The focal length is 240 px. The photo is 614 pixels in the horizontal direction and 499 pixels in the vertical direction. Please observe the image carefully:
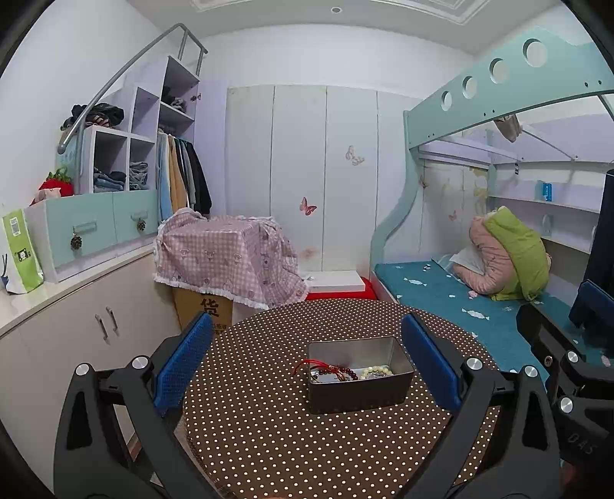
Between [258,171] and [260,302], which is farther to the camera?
[258,171]

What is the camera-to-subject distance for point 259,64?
1424 mm

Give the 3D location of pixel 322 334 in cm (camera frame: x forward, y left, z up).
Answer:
(47.4, -3.3, -18.4)

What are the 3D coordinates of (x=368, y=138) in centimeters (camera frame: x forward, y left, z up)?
(157.7, -45.8, 81.0)

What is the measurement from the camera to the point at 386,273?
5.201 feet

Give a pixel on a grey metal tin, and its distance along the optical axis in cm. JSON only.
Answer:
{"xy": [359, 392], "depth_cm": 25.6}

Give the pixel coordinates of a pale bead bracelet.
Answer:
(378, 370)

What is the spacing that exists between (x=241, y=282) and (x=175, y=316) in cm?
49.7

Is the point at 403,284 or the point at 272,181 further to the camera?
the point at 272,181

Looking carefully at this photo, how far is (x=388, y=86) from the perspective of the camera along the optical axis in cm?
146.8

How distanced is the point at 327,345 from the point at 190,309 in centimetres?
103.3

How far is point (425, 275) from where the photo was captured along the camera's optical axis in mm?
1486

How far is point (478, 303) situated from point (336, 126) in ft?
4.957

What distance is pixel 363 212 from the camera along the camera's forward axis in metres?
1.709

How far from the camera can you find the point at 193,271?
3.425 ft

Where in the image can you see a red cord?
[316, 362]

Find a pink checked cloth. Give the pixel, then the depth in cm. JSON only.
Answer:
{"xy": [223, 261], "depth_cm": 104.4}

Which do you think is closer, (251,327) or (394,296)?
(251,327)

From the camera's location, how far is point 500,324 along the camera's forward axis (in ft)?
2.670

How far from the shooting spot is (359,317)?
21.17 inches

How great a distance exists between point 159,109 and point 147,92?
0.480 ft

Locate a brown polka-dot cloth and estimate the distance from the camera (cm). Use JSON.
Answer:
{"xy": [269, 430], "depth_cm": 23.7}
